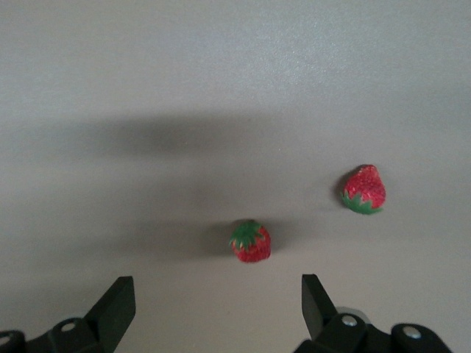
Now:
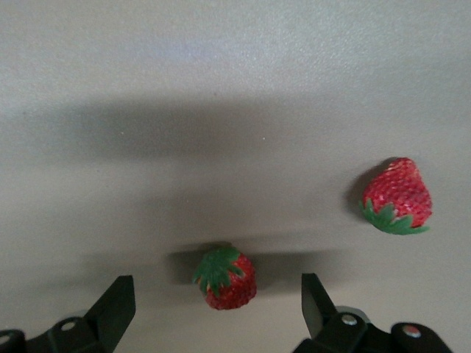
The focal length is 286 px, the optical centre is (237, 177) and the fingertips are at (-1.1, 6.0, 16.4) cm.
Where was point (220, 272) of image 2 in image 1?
[249, 236]
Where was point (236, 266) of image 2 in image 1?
[259, 233]
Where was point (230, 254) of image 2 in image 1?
[255, 225]
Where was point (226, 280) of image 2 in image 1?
[253, 242]
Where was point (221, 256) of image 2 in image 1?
[249, 226]
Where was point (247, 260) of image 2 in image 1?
[265, 230]
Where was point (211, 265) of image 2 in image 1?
[242, 231]
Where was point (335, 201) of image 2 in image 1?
[324, 192]
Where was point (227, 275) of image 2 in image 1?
[253, 238]
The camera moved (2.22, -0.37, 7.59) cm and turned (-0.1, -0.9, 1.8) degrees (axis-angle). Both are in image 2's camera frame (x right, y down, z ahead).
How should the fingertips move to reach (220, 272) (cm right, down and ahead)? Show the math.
Match in image 1: (249, 236)
Lens distortion: small
Corrected for the turn = (249, 236) rotated by (0.1, 0.9, -1.8) degrees = (255, 235)
Shift in y = 235 - 272 = -37 px
Pixels from centre = 235 - 177 = 58 px
Depth = (focal length × move down - pixels from centre × move ahead) / shift = (286 × (-0.37) - 58 × 7.59) / (-37) = (-105.82 - 440.22) / (-37) = -546.04 / (-37) = 14.8 cm
Right of the camera = (x - centre x) × depth / focal length = (220 - 237) × 14.8 / 286 = -0.9 cm
Down from the camera = (y - centre y) × depth / focal length = (272 - 177) × 14.8 / 286 = 4.9 cm
Offset = (right, down, depth) - fingertips = (-0.9, 4.9, 14.8) - (-1.1, 6.0, 16.4) = (0.2, -1.1, -1.6) cm
Between the fingers? maybe
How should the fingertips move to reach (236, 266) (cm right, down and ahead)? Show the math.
Match in image 1: (259, 233)
Lens distortion: small
Corrected for the turn = (259, 233) rotated by (0.1, 0.9, -1.8) degrees = (265, 232)
Shift in y = 232 - 266 = -34 px
Pixels from centre = 232 - 177 = 55 px
Depth = (focal length × move down - pixels from centre × move ahead) / shift = (286 × (-0.37) - 55 × 7.59) / (-34) = (-105.82 - 417.45) / (-34) = -523.27 / (-34) = 15.4 cm
Right of the camera = (x - centre x) × depth / focal length = (236 - 237) × 15.4 / 286 = -0.1 cm
Down from the camera = (y - centre y) × depth / focal length = (266 - 177) × 15.4 / 286 = 4.8 cm
Offset = (right, down, depth) - fingertips = (-0.1, 4.8, 15.4) - (-1.1, 6.0, 16.4) = (1.0, -1.2, -1.0) cm
Between the fingers? maybe
